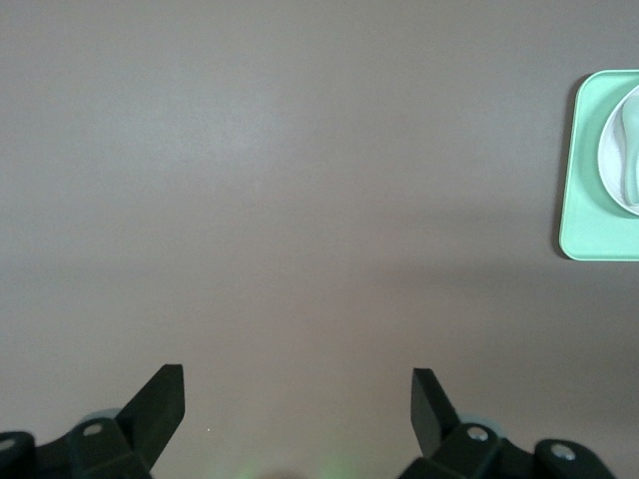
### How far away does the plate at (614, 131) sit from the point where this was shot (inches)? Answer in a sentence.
The camera sees the plate at (614, 131) at a depth of 20.9 inches.

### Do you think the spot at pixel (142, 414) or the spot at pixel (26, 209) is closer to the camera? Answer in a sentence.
Of the spot at pixel (142, 414) and the spot at pixel (26, 209), the shallower in depth is the spot at pixel (142, 414).

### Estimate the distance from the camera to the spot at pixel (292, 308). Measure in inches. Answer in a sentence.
The distance between the lens and the spot at pixel (292, 308) is 24.3 inches.

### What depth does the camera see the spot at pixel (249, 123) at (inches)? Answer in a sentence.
The spot at pixel (249, 123) has a depth from the camera of 22.4 inches.

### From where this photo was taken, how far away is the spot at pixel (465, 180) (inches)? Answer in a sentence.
In this image, the depth of the spot at pixel (465, 180) is roughly 22.4 inches.

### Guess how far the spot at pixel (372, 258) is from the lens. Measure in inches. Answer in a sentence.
The camera is separated from the spot at pixel (372, 258) by 23.5 inches.

